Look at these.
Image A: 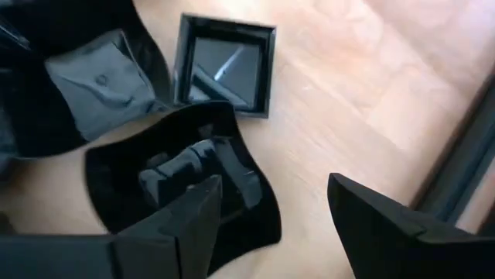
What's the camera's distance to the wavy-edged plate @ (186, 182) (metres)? 0.161 m.
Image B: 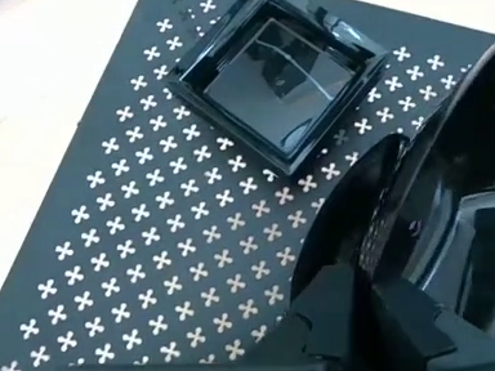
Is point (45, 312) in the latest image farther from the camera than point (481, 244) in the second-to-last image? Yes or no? Yes.
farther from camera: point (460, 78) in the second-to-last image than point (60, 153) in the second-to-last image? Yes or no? Yes.
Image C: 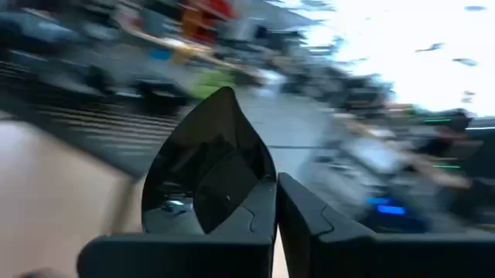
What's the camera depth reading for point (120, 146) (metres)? 0.227 m.
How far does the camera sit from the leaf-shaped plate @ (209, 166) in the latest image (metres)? 0.136 m.
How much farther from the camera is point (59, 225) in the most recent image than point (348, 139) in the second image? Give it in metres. 0.116 m.
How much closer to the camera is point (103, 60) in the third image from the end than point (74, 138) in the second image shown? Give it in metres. 0.039 m.
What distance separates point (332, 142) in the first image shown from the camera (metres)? 0.176 m.
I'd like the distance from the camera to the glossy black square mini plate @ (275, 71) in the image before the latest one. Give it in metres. 0.169 m.
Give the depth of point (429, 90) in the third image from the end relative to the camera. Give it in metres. 0.185 m.
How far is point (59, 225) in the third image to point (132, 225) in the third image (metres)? 0.082 m.
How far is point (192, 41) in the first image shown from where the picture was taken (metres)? 0.168 m.
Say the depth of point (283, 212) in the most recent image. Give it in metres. 0.087 m.
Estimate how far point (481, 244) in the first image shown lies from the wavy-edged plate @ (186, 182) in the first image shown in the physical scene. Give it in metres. 0.144 m.
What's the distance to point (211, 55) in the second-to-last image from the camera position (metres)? 0.172 m.
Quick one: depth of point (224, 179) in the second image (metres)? 0.183 m.
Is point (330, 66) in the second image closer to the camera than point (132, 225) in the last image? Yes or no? Yes.
